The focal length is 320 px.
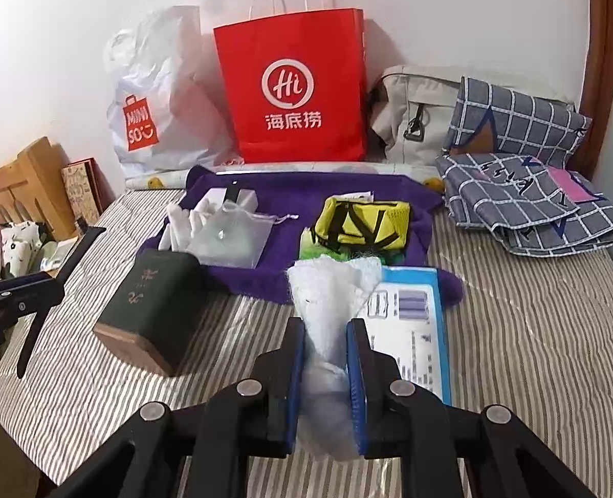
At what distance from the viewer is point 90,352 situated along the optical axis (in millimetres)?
305

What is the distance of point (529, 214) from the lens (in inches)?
12.52

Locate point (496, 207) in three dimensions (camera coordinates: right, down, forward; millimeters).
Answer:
(223, -50, 321)

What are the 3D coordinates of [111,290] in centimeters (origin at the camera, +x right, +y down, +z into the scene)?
(-27.6, 5.9, 38.1)

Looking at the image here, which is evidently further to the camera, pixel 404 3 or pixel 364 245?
pixel 404 3

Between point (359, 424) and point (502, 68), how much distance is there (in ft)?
2.116

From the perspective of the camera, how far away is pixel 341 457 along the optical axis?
95 millimetres

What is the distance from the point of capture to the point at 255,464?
0.699 feet

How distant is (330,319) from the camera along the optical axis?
0.117m

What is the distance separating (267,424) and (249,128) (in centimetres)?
53.2

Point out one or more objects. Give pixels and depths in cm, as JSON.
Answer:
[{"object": "blue box", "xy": [413, 333], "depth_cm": 22.3}, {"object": "white fluffy cloth", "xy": [331, 304], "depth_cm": 12.2}]

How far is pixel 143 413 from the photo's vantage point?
62 mm

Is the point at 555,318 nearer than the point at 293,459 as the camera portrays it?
No

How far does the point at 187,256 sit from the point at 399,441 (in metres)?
0.302

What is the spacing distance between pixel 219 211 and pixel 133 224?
0.686 feet

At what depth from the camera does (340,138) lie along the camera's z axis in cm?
50.1

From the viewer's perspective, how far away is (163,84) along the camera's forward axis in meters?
0.440

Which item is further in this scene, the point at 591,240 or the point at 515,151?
the point at 515,151
